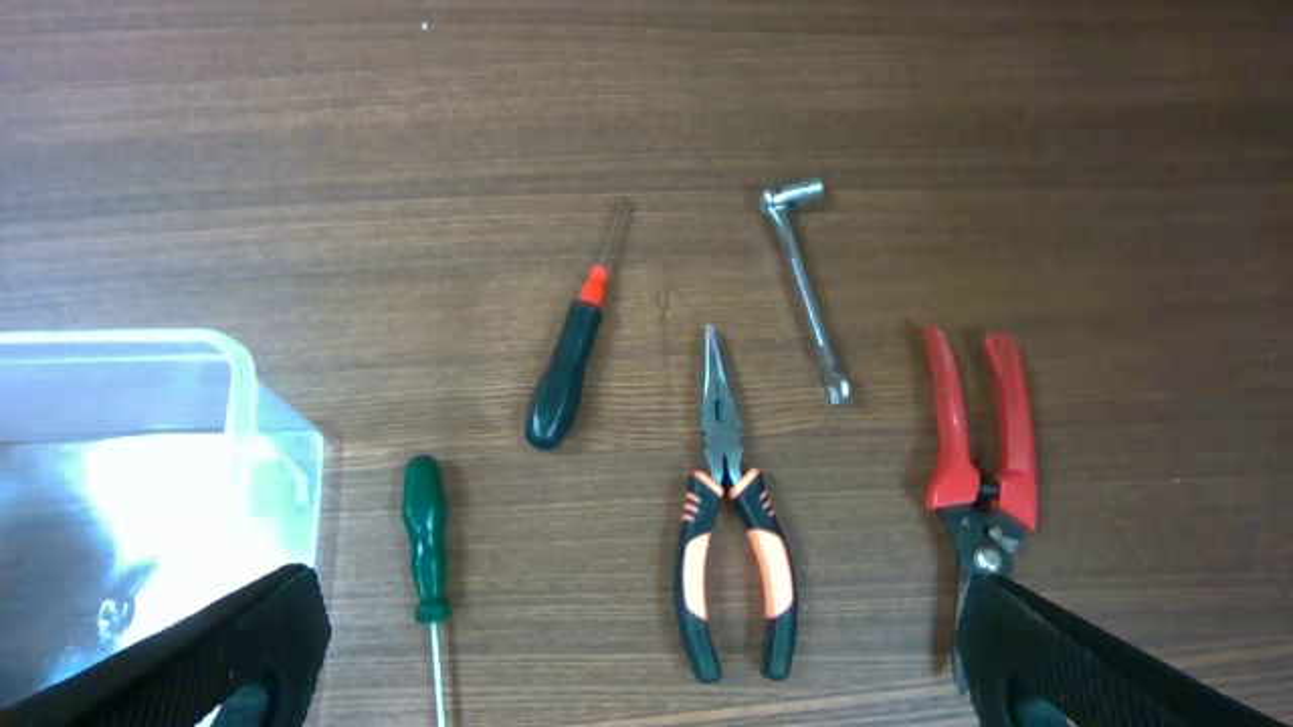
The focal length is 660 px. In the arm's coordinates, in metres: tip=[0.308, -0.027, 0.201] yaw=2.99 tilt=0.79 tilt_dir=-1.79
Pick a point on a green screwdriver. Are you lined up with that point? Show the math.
Green screwdriver: at (425, 483)
Spot straight below the gripper: (610, 607)
Gap right in the image ≈ -0.085 m
Gap up in the image ≈ 0.052 m
Image right, in the arm's axes = (cos(yaw), sin(yaw)) = (cos(2.99), sin(2.99)) = (-0.989, 0.151)
Image up, in the arm's axes = (-sin(yaw), cos(yaw)) = (-0.151, -0.989)
Move = gap right * image right + gap up * image up = -0.085 * (-0.989, 0.151) + 0.052 * (-0.151, -0.989) = (0.076, -0.064) m
Target = tip + move = (0.308, -0.027) + (0.076, -0.064) = (0.384, -0.091) m
Distance to move = sqrt(0.076^2 + (-0.064)^2) = 0.099 m
Lined up (within 0.02 m)? 0.099 >= 0.02, so no
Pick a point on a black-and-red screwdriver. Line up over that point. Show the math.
Black-and-red screwdriver: at (558, 392)
Spot straight below the gripper: (610, 607)
Gap right in the image ≈ -0.027 m
Gap up in the image ≈ 0.095 m
Image right, in the arm's axes = (cos(yaw), sin(yaw)) = (cos(2.99), sin(2.99)) = (-0.989, 0.151)
Image up, in the arm's axes = (-sin(yaw), cos(yaw)) = (-0.151, -0.989)
Move = gap right * image right + gap up * image up = -0.027 * (-0.989, 0.151) + 0.095 * (-0.151, -0.989) = (0.012, -0.098) m
Target = tip + move = (0.308, -0.027) + (0.012, -0.098) = (0.320, -0.125) m
Distance to move = sqrt(0.012^2 + (-0.098)^2) = 0.099 m
Lined up to begin with (within 0.02 m)? 0.099 >= 0.02, so no
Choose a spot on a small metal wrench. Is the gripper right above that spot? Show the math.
Small metal wrench: at (782, 198)
Spot straight below the gripper: (610, 607)
Gap right in the image ≈ 0.090 m
Gap up in the image ≈ 0.212 m
Image right, in the arm's axes = (cos(yaw), sin(yaw)) = (cos(2.99), sin(2.99)) = (-0.989, 0.151)
Image up, in the arm's axes = (-sin(yaw), cos(yaw)) = (-0.151, -0.989)
Move = gap right * image right + gap up * image up = 0.090 * (-0.989, 0.151) + 0.212 * (-0.151, -0.989) = (-0.121, -0.196) m
Target = tip + move = (0.308, -0.027) + (-0.121, -0.196) = (0.187, -0.223) m
Distance to move = sqrt((-0.121)^2 + (-0.196)^2) = 0.230 m
Lined up (within 0.02 m)? 0.230 >= 0.02, so no
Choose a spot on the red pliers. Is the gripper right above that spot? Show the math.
Red pliers: at (984, 505)
Spot straight below the gripper: (610, 607)
Gap right in the image ≈ 0.176 m
Gap up in the image ≈ 0.045 m
Image right, in the arm's axes = (cos(yaw), sin(yaw)) = (cos(2.99), sin(2.99)) = (-0.989, 0.151)
Image up, in the arm's axes = (-sin(yaw), cos(yaw)) = (-0.151, -0.989)
Move = gap right * image right + gap up * image up = 0.176 * (-0.989, 0.151) + 0.045 * (-0.151, -0.989) = (-0.181, -0.018) m
Target = tip + move = (0.308, -0.027) + (-0.181, -0.018) = (0.127, -0.045) m
Distance to move = sqrt((-0.181)^2 + (-0.018)^2) = 0.182 m
Lined up (within 0.02 m)? 0.182 >= 0.02, so no
